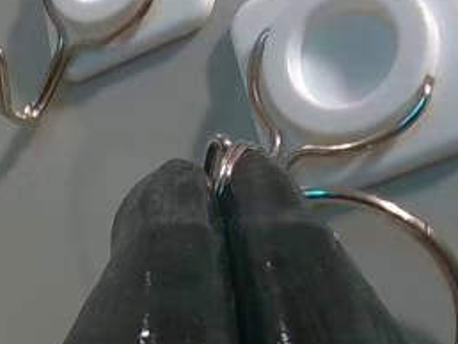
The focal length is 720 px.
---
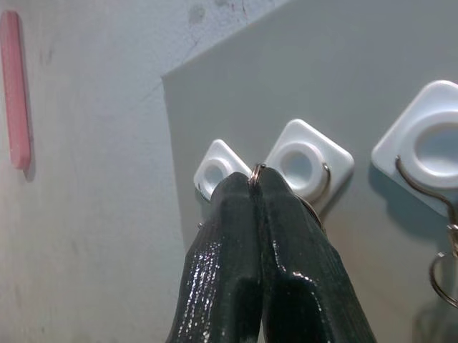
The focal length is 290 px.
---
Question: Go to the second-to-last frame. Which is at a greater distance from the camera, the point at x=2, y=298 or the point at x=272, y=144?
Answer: Probably the point at x=2, y=298.

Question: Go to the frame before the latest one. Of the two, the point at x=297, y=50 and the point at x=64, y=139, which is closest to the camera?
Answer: Closer: the point at x=297, y=50

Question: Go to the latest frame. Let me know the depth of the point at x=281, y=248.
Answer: Depth: 6.1 cm.

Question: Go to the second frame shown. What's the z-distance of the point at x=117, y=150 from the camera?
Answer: Around 30.6 cm.

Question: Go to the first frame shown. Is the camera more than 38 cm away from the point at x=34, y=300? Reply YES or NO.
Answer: NO.

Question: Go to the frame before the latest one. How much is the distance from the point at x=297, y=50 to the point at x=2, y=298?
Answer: Somewhere around 9.3 cm.

